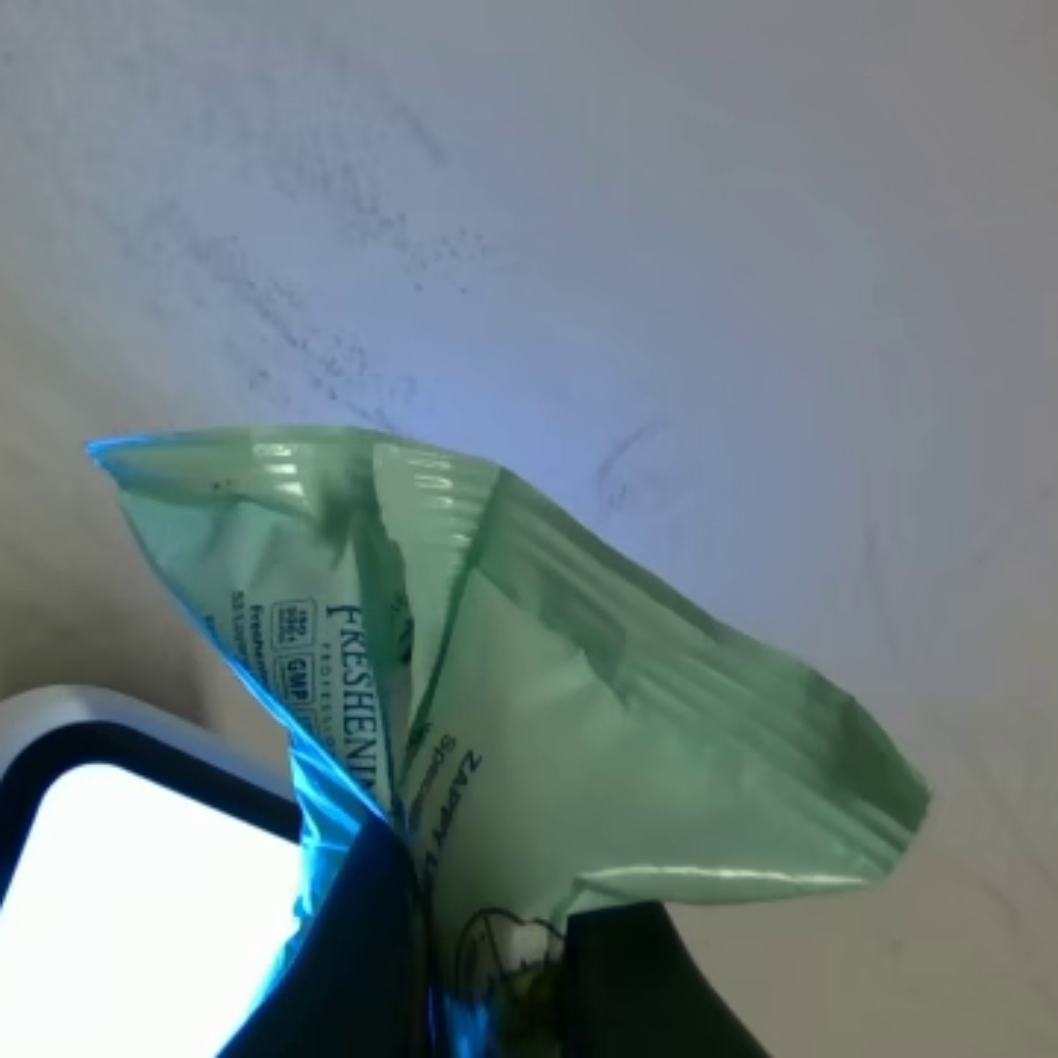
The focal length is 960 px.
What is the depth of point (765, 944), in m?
0.267
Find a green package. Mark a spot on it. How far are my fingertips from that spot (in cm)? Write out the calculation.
Where the fingertips would meet: pixel (474, 875), depth ≈ 9.5 cm
Green package: pixel (606, 759), depth ≈ 7.8 cm
Forward = object depth − fingertip depth = 7.8 − 9.5 = -1.7 cm
Right of the fingertips ≈ 1.1 cm
Down from the fingertips ≈ -1.6 cm
Total distance = √(forward² + right² + down²) = √((-1.7)² + 1.1² + (-1.6)²) = 2.6 cm
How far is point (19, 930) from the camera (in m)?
0.125
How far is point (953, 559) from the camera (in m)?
0.213
